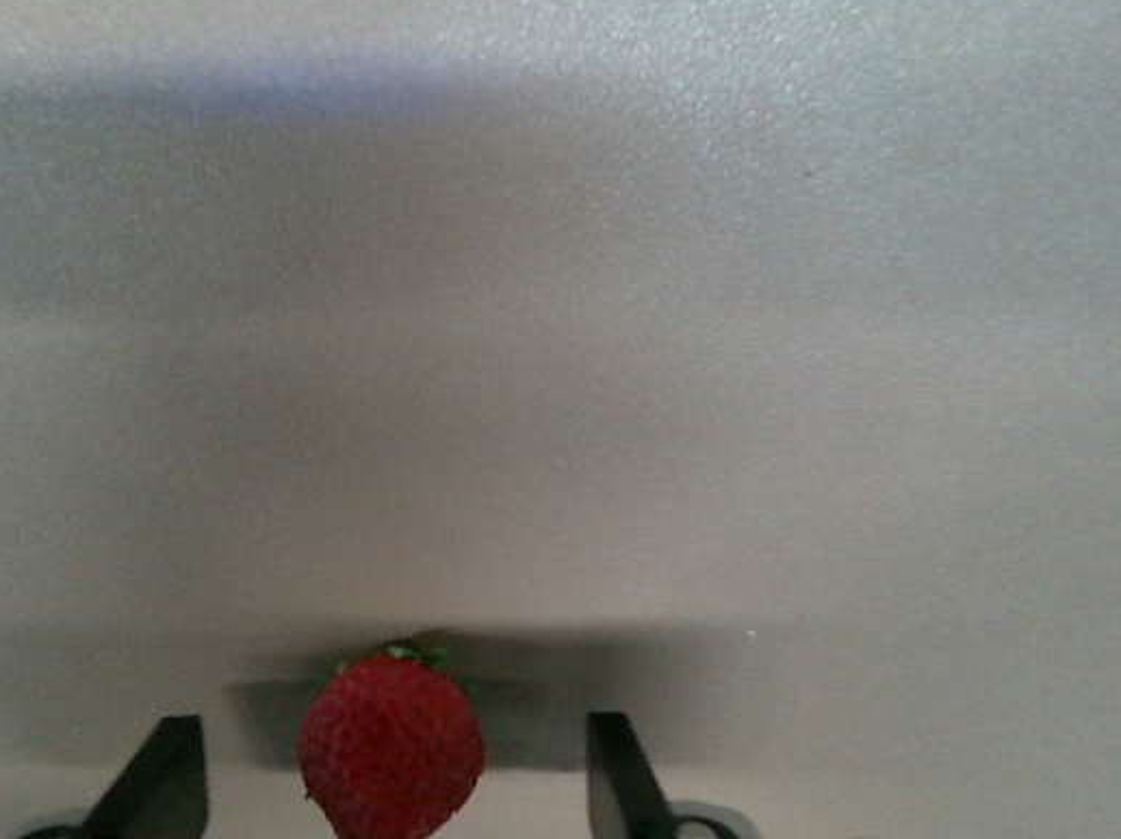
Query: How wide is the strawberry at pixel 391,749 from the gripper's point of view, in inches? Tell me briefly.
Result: Measured across, the strawberry at pixel 391,749 comes to 1.2 inches.
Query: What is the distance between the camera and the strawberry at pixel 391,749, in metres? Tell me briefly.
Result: The strawberry at pixel 391,749 appears at a camera distance of 0.134 metres.
